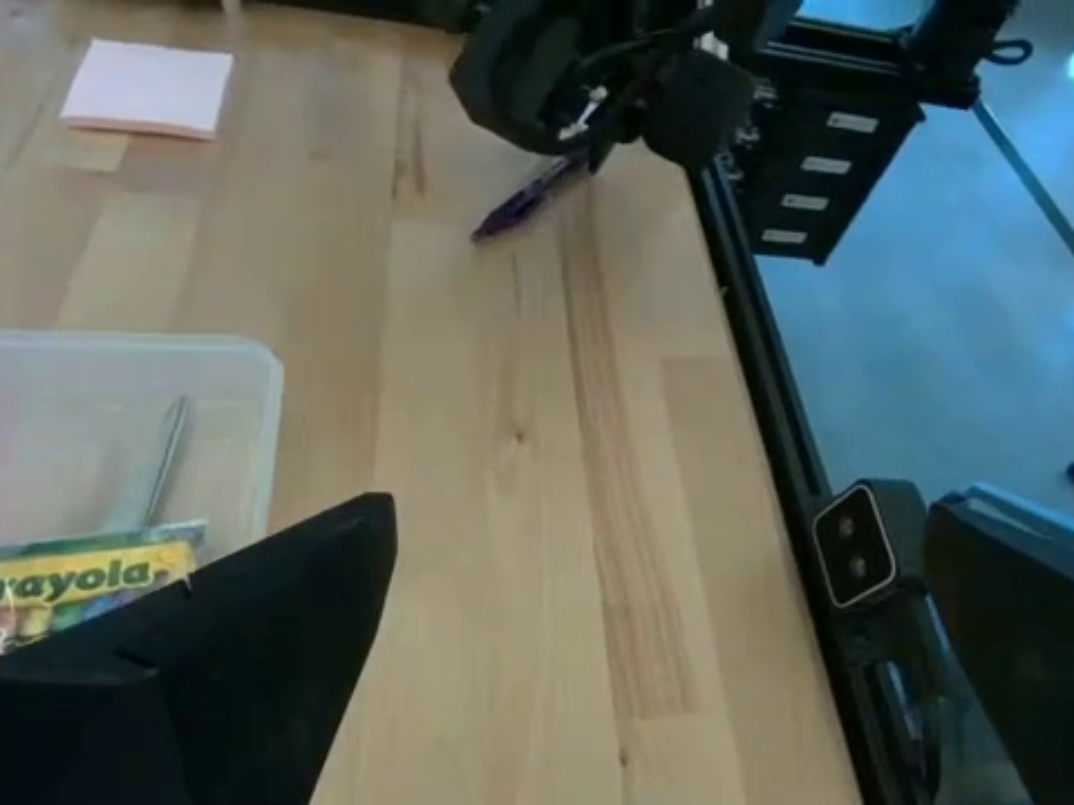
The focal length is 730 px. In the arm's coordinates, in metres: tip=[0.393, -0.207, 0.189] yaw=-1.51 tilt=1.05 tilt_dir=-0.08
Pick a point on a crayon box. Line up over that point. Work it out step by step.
Crayon box: at (52, 602)
Where the gripper would land: (495, 795)
Error right in the picture: about -0.146 m
Error up in the picture: about 0.038 m
Picture right, in the arm's axes = (cos(yaw), sin(yaw)) = (cos(-1.51), sin(-1.51)) = (0.061, -0.998)
Picture up, in the arm's axes = (-sin(yaw), cos(yaw)) = (0.998, 0.061)
Move = error right * picture right + error up * picture up = -0.146 * (0.061, -0.998) + 0.038 * (0.998, 0.061) = (0.029, 0.148) m
Target = tip + move = (0.393, -0.207) + (0.029, 0.148) = (0.422, -0.059) m
Distance to move = sqrt(0.029^2 + 0.148^2) = 0.151 m
Lined up already (within 0.02 m)? 0.151 >= 0.02, so no
